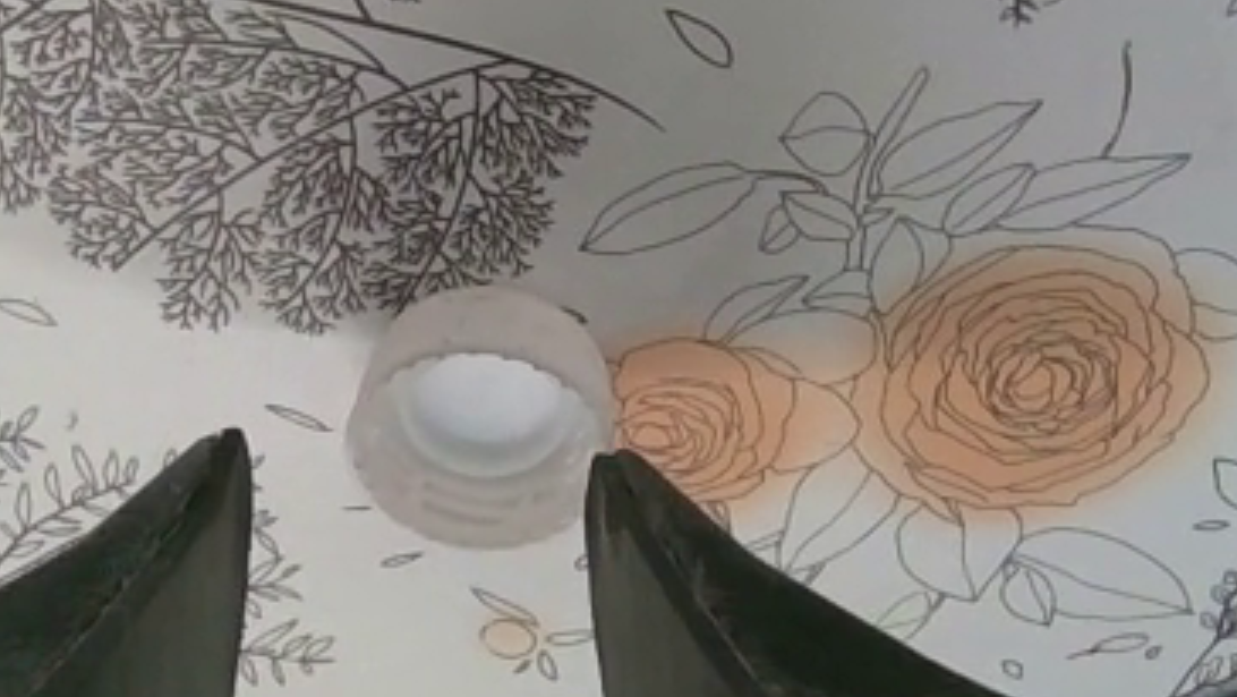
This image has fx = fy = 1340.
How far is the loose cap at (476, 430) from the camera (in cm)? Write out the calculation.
Physical span ≈ 3.1 cm
Edges: (432, 535), (534, 297)
Span in the image = √((534 − 432)² + (535 − 297)²) = 259 px
Depth = focal length × physical span / span in the image = 1340 × 3.1 / 259 = 16.0 cm
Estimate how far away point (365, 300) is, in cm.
16.1
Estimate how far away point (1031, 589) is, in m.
0.175
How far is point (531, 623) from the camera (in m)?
0.187
